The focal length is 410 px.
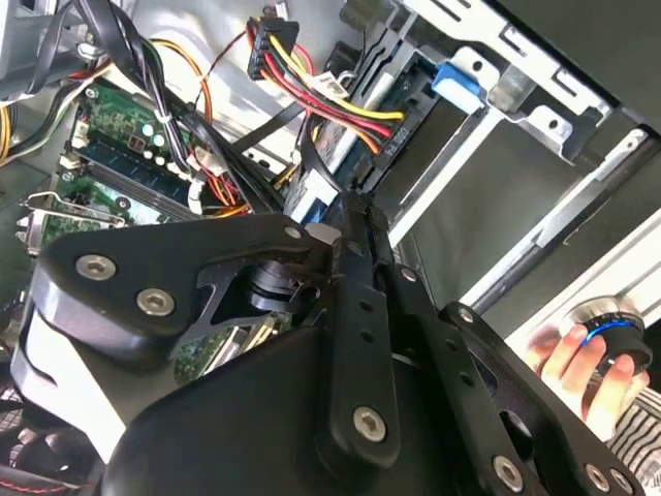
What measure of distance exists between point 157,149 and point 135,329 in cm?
26.0

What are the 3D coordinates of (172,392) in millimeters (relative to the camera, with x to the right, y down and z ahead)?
(-24, 22, 62)

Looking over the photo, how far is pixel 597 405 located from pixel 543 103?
340 mm

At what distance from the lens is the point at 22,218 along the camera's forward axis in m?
0.301

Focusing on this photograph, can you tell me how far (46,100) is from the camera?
28.9cm

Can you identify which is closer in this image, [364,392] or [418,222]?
[364,392]

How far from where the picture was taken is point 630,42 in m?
0.116

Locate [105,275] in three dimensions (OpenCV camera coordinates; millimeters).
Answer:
(-38, 5, 70)

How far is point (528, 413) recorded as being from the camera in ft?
0.312

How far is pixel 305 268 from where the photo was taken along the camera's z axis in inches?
4.38

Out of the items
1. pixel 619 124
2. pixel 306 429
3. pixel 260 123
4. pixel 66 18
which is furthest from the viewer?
pixel 260 123

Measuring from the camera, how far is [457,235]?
25.1 centimetres

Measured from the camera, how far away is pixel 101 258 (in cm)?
7.3

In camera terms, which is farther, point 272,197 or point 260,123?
point 260,123

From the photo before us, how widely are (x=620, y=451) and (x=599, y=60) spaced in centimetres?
69.4

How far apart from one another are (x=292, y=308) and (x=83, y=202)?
282 mm

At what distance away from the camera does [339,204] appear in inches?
5.86

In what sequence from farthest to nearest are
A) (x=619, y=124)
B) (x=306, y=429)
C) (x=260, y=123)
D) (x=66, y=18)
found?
(x=260, y=123), (x=66, y=18), (x=619, y=124), (x=306, y=429)

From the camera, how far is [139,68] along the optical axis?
0.689 ft

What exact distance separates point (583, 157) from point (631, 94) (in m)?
0.023

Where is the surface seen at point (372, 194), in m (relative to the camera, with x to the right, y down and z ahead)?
(0.018, -0.021, 0.166)

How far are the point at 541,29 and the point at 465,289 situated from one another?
13.6 centimetres
